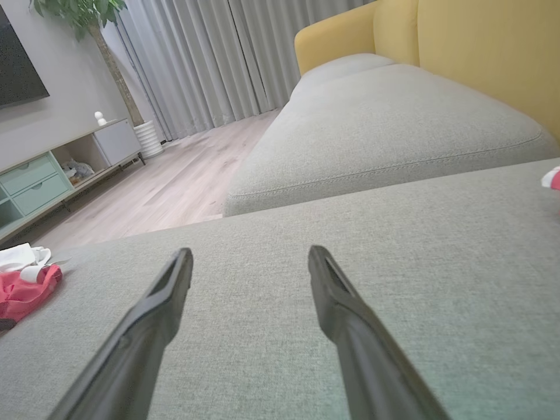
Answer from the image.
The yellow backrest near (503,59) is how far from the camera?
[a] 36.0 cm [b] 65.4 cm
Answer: b
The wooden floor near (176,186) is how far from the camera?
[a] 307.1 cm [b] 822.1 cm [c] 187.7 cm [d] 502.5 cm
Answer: c
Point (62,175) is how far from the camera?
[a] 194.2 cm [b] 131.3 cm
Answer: a
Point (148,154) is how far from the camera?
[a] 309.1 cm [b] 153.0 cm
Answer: a
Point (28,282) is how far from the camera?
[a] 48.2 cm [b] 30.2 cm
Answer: b
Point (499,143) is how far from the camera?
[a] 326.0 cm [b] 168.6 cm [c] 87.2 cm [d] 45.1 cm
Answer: d
